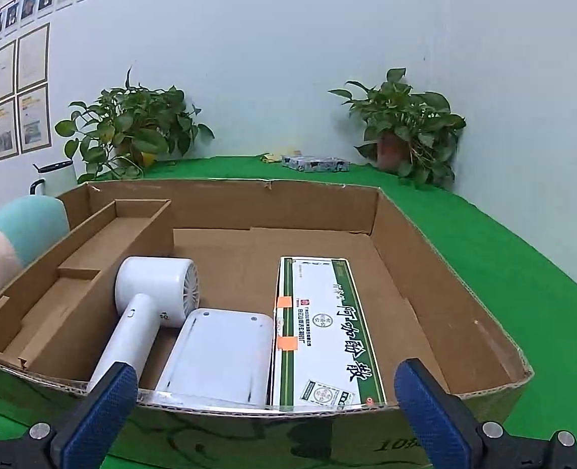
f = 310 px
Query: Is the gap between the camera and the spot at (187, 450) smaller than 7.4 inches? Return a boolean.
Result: True
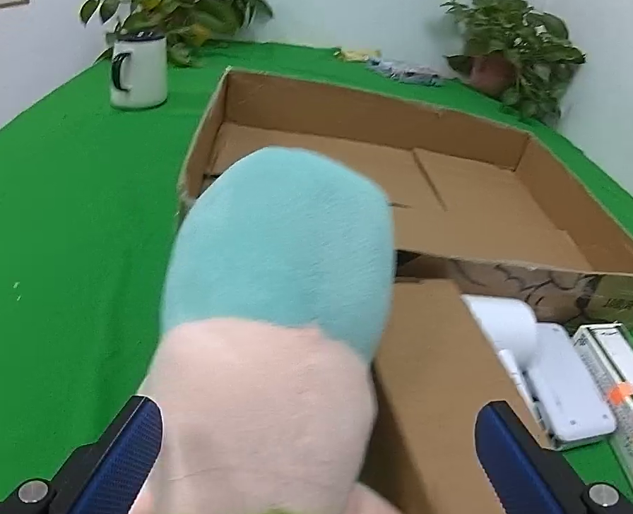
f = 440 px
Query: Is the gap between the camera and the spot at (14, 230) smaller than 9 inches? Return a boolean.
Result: False
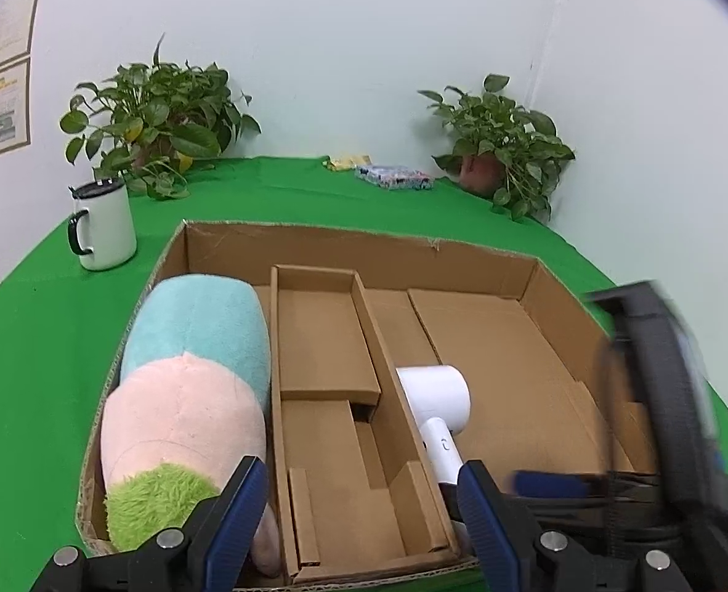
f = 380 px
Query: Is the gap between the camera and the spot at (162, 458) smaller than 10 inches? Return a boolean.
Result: True
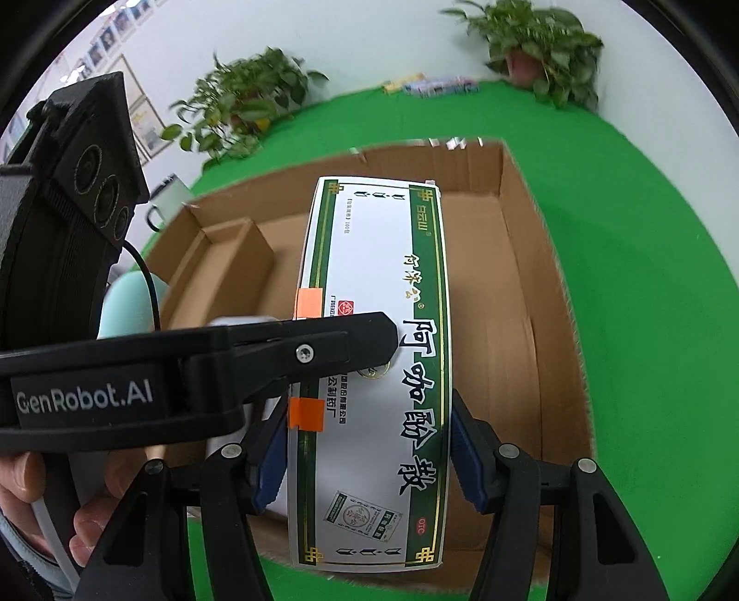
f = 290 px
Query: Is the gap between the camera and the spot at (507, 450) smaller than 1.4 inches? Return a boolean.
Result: False
